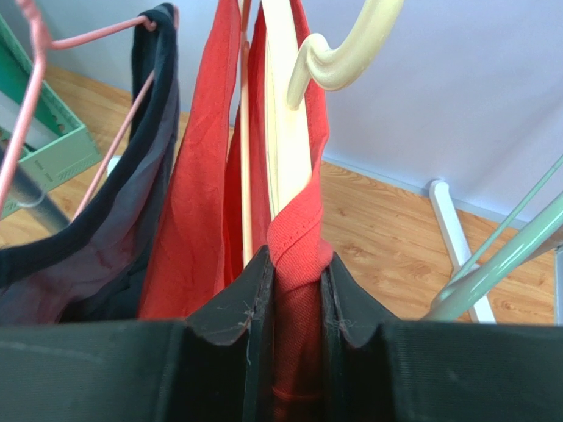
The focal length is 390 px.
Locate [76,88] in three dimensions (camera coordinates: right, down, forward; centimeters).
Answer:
(-37.0, -22.1, 72.6)

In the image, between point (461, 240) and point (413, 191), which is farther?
point (413, 191)

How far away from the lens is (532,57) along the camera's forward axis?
0.452 metres

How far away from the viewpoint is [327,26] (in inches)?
19.90

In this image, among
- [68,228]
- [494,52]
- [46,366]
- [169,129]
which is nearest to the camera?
[46,366]

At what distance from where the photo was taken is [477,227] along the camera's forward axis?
0.698m

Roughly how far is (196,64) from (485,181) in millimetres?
521

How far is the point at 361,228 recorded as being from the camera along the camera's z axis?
66.5 cm

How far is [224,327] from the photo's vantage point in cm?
7.6

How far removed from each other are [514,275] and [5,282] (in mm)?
721

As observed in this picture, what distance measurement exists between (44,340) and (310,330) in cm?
7.9

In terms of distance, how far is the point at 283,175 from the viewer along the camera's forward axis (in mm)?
121

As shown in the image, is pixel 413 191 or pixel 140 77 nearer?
pixel 140 77

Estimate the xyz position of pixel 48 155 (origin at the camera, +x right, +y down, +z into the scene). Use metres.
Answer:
(-0.334, -0.080, 0.579)

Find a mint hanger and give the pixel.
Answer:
(558,211)

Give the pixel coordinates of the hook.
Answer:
(343, 60)

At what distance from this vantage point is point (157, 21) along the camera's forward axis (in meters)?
0.300

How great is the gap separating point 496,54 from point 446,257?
0.335 meters

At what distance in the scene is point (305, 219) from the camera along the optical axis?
0.113m
